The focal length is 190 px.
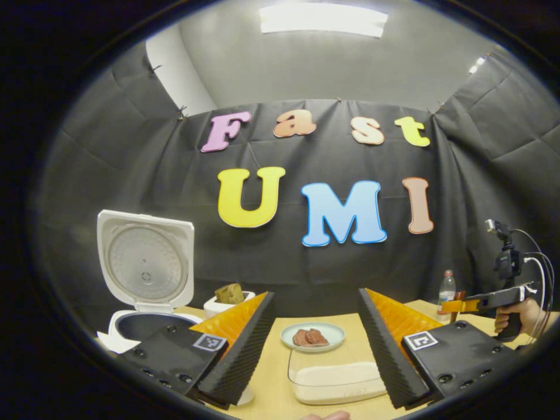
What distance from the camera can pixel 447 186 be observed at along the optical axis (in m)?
0.603

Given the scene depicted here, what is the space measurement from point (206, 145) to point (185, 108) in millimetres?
724

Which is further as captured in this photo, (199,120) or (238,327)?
(199,120)

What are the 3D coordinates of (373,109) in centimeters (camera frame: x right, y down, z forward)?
(56.3, -75.2, 93.6)

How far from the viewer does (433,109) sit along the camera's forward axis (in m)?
0.769

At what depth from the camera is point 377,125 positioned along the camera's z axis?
2.922 ft

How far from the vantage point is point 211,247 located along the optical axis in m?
0.872

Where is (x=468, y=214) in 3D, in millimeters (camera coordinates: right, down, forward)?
(800, 16, 492)

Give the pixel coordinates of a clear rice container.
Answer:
[338, 376]

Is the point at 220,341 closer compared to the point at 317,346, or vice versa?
the point at 220,341

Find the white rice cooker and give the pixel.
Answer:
(144, 273)

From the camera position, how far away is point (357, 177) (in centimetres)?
84.0

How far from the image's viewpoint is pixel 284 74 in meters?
1.788

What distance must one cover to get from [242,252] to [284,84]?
2.404 m

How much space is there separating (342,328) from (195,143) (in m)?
1.398

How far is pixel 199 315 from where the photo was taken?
70.7cm

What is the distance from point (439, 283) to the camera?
1.742ft

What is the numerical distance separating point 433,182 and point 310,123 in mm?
803

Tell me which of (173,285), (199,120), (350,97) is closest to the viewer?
(173,285)
